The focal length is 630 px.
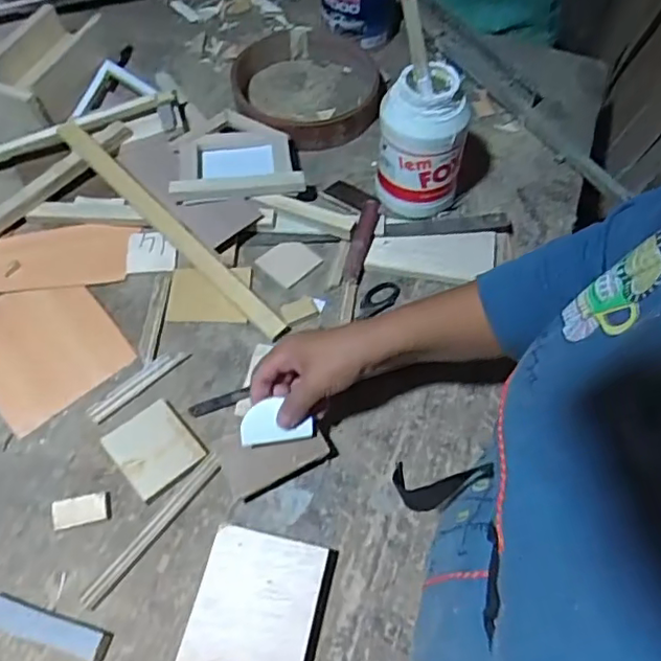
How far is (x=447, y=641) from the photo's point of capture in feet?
1.22

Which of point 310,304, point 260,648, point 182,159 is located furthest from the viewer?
point 182,159

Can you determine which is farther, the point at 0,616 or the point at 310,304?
the point at 310,304

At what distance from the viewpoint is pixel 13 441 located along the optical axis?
60.0cm

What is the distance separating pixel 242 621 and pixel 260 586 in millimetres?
29

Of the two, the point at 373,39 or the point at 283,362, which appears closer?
the point at 283,362

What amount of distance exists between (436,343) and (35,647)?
15.85 inches

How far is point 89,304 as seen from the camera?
691 millimetres

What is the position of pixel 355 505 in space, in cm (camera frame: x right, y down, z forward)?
(2.2, 15.9, 56.9)

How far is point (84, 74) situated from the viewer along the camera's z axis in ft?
2.91

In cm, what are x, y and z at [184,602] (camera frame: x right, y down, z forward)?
(-12.2, 22.8, 52.6)

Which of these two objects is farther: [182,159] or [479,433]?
[182,159]

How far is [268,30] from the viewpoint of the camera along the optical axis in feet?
2.98

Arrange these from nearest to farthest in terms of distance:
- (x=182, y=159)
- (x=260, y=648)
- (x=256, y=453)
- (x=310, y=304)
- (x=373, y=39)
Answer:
1. (x=260, y=648)
2. (x=256, y=453)
3. (x=310, y=304)
4. (x=182, y=159)
5. (x=373, y=39)

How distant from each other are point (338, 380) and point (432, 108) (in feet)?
0.97

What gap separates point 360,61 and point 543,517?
748mm

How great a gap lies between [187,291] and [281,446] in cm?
22.8

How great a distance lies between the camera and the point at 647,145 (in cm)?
84.2

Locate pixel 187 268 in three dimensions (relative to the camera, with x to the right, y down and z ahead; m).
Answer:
(-0.160, -0.070, 0.705)

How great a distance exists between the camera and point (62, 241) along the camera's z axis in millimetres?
721

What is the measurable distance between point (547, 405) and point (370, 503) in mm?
282

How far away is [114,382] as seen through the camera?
0.63 metres

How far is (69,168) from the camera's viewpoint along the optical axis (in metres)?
0.75
